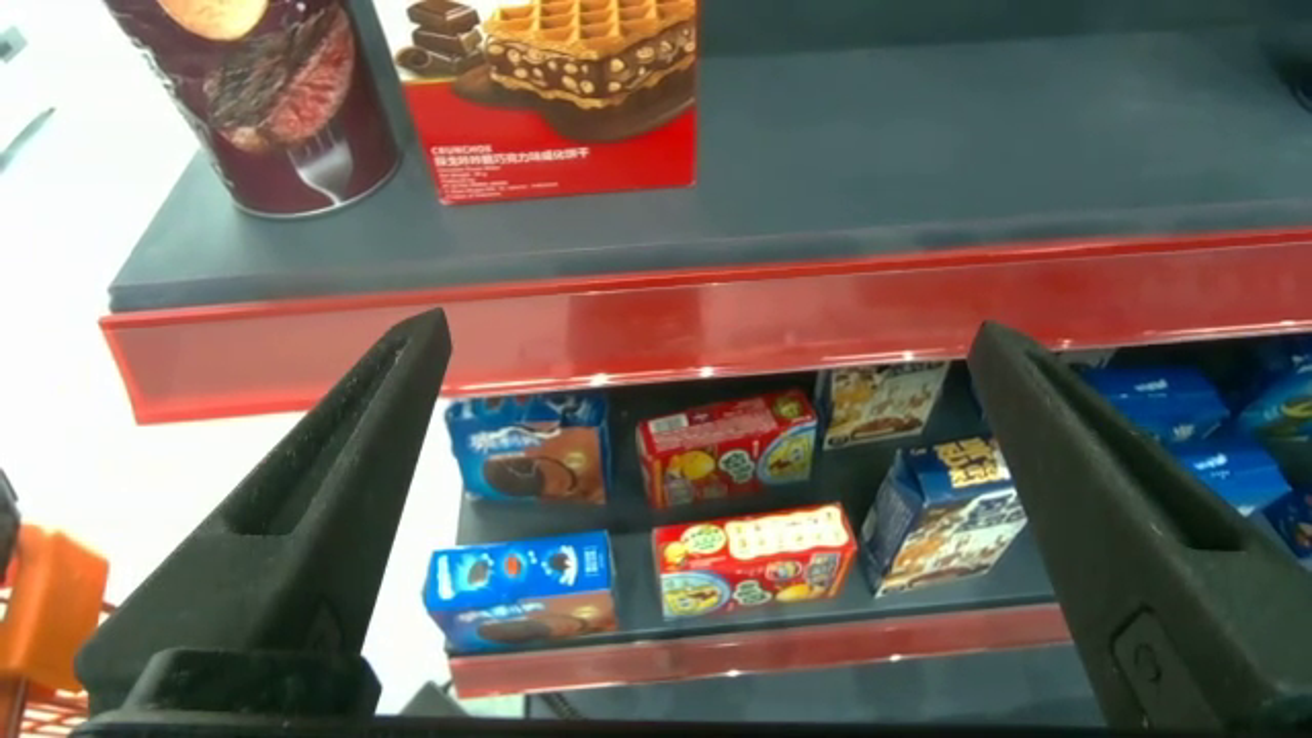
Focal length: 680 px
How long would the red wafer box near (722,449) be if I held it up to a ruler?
12.3 centimetres.
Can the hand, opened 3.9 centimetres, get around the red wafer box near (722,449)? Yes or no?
No.
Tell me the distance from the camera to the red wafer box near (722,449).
46.6 centimetres.
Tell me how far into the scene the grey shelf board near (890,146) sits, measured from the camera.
23.9 centimetres.
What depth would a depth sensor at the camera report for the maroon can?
18.5 centimetres.
